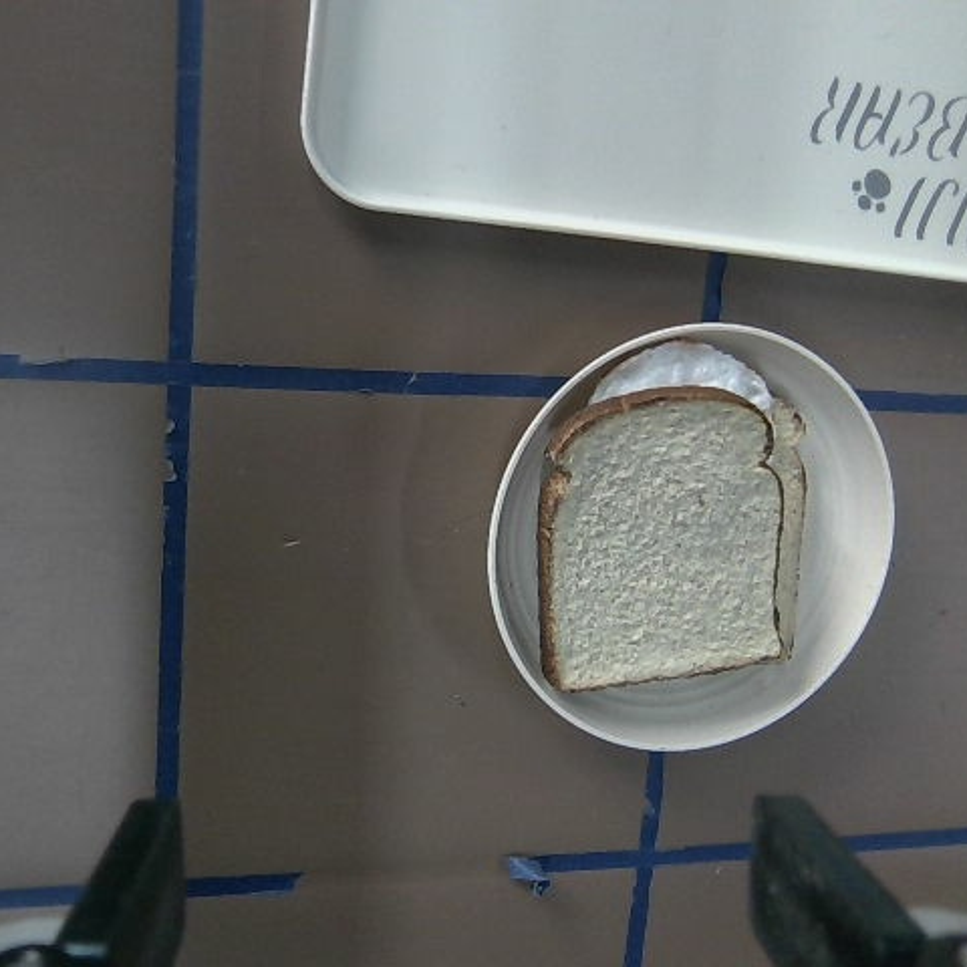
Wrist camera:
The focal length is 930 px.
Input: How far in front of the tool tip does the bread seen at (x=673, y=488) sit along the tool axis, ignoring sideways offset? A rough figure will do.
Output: I'd say 10 in.
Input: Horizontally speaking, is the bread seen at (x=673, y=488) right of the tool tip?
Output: yes
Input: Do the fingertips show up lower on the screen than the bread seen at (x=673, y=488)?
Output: Yes.
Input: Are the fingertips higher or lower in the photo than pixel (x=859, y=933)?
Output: The fingertips are higher in the photo.
